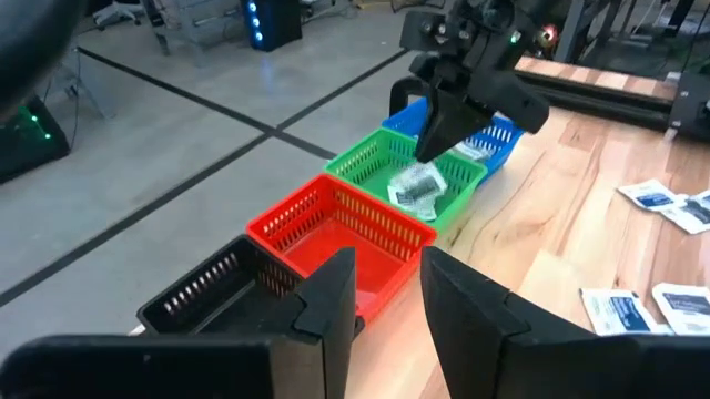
Query: my fingertips and the blue bin at (405, 118): how far apart? Use a full sentence.
Result: The separation between the fingertips and the blue bin at (405, 118) measures 42.2 cm.
Query: How far in front of the end effector tip, along its axis, is the green bin at (381, 155)? Use a full sentence.
Result: The forward offset of the green bin at (381, 155) from the gripper's fingertips along the gripper's axis is 37.5 cm.
Query: Gripper pointing at the green bin at (381, 155) with under 3.7 cm of offset from its axis? True or false?
Result: False
